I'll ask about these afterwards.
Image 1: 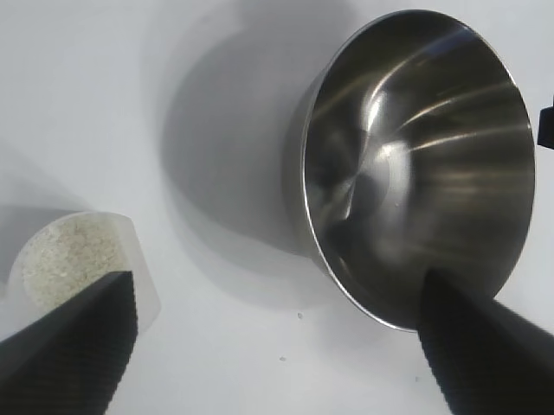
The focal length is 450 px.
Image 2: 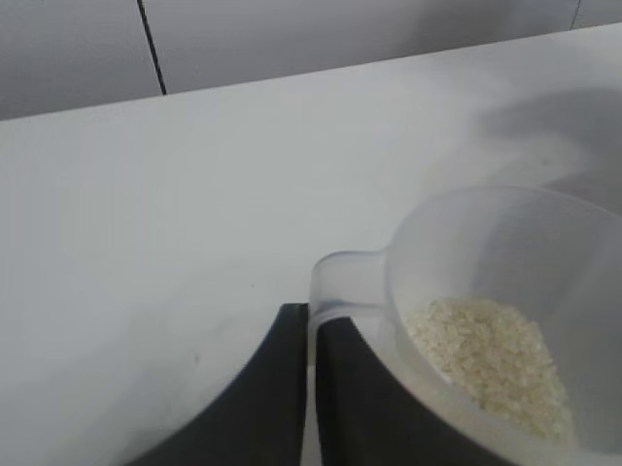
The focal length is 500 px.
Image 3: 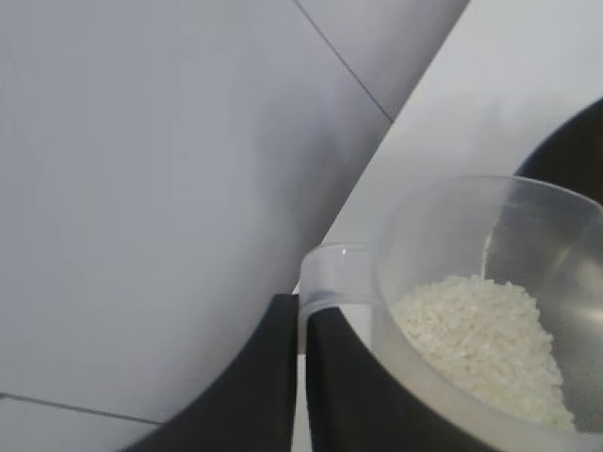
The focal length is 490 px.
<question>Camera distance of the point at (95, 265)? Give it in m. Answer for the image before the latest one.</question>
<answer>0.251 m.</answer>
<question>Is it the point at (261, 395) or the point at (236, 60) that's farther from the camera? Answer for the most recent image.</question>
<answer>The point at (236, 60), I'd say.</answer>
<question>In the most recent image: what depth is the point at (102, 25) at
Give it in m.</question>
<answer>I'd estimate 0.336 m.</answer>
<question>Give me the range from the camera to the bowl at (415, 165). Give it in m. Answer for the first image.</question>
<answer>It's roughly 0.357 m from the lens.</answer>
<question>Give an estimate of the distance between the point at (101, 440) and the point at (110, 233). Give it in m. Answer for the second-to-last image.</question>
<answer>I get 0.114 m.</answer>
